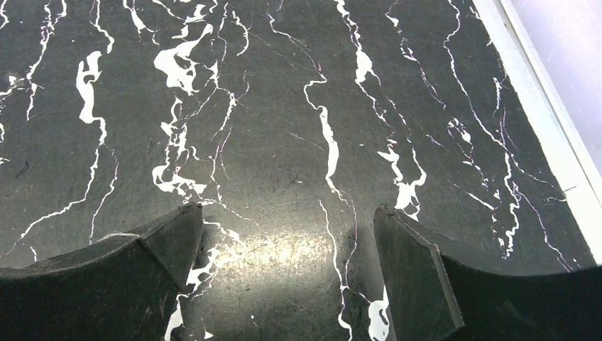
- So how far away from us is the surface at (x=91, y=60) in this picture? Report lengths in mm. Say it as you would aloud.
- one hundred ninety-four millimetres
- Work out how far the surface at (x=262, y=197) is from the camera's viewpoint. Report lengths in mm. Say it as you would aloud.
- one hundred seventy-four millimetres
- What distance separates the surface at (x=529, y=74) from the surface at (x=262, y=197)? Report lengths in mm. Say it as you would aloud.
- two hundred twenty-nine millimetres
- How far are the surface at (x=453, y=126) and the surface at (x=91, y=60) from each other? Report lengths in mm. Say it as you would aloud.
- two hundred forty millimetres
